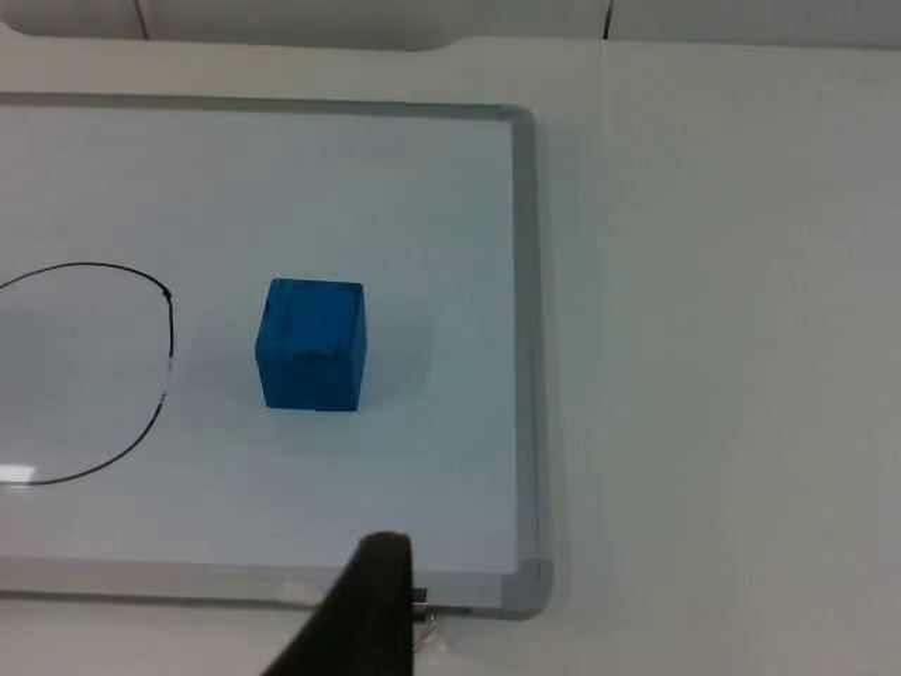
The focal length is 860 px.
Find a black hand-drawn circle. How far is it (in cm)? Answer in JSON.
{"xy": [82, 264], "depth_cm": 53.6}
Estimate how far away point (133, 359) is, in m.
0.487
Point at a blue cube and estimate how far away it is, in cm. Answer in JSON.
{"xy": [311, 341], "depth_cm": 42.7}
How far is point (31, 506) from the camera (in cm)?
42.9
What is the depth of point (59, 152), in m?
0.606
